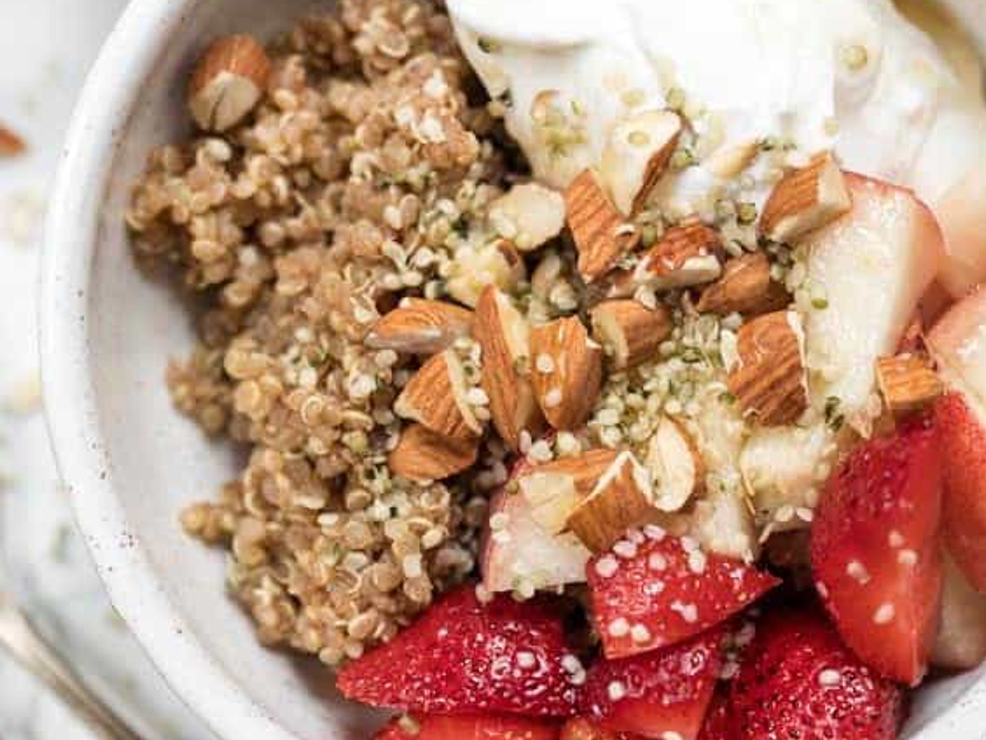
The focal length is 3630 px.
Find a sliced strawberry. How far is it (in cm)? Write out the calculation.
Pixel: (885, 548)
Opposite edges: (881, 676), (887, 434)
Apparent span = sqrt((887 - 881)^2 + (676 - 434)^2) = 242 px
Actual span ≈ 3.2 cm
Depth = focal length * actual span / apparent span = 3630 * 3.2 / 242 = 48.0 cm
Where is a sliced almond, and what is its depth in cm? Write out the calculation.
Pixel: (506, 363)
Opposite edges: (493, 287), (516, 443)
Apparent span = sqrt((516 - 493)^2 + (443 - 287)^2) = 158 px
Actual span ≈ 2.1 cm
Depth = focal length * actual span / apparent span = 3630 * 2.1 / 158 = 48.2 cm
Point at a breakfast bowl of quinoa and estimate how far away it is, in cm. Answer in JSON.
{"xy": [602, 317], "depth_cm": 49.3}
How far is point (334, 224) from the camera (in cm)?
51.3
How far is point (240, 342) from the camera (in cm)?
52.0
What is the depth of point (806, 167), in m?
0.493
